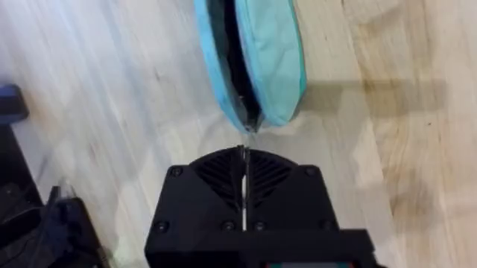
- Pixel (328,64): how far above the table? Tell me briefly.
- It's 0.0 centimetres up.
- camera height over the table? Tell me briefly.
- It's 29.3 centimetres up.
